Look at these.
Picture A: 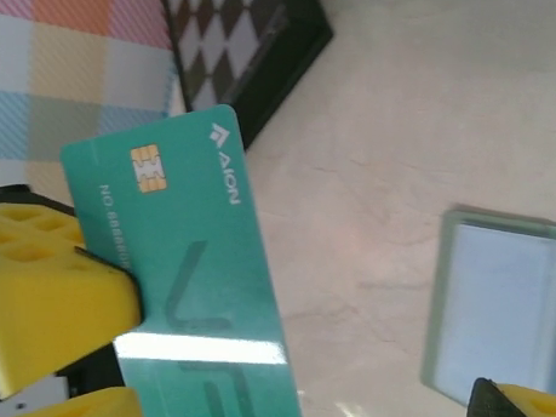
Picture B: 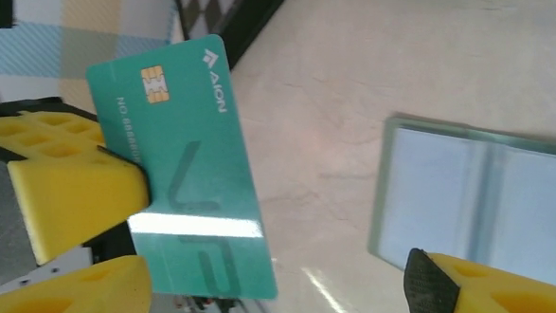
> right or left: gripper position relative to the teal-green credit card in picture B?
Right.
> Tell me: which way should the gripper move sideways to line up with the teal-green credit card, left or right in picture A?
Left.
